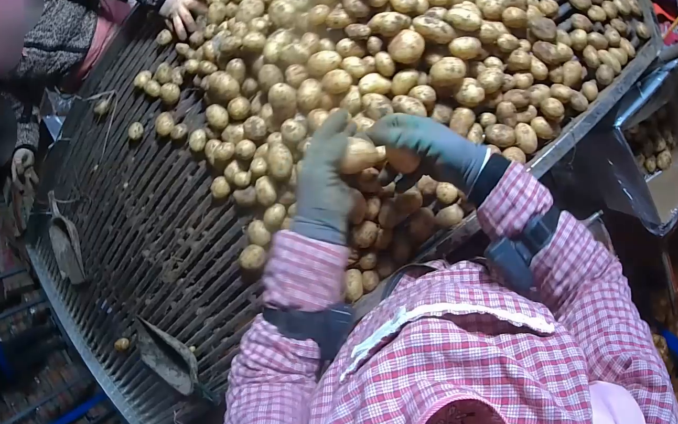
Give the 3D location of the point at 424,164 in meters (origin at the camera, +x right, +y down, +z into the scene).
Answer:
(0.112, -0.063, 0.412)

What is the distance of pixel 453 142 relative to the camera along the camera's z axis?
367mm

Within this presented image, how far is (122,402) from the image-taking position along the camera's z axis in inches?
35.19

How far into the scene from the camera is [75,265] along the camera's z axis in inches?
33.00

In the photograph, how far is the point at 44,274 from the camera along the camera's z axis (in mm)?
940

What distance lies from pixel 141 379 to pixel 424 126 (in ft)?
3.754

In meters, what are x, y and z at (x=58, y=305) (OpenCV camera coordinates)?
(-1.175, 0.349, 0.927)

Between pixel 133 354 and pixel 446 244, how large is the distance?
102.0cm

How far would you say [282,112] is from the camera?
537 millimetres

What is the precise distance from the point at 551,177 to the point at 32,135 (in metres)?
1.981

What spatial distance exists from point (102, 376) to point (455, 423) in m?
1.349

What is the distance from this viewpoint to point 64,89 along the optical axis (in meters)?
1.156

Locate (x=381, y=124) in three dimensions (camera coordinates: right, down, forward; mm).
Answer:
(59, -119, 424)

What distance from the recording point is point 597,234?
0.600 m

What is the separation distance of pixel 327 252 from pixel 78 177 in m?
0.961

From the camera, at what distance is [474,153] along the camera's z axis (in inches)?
14.29

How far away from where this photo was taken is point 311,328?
37.7cm

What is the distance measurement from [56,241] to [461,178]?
122.4 cm
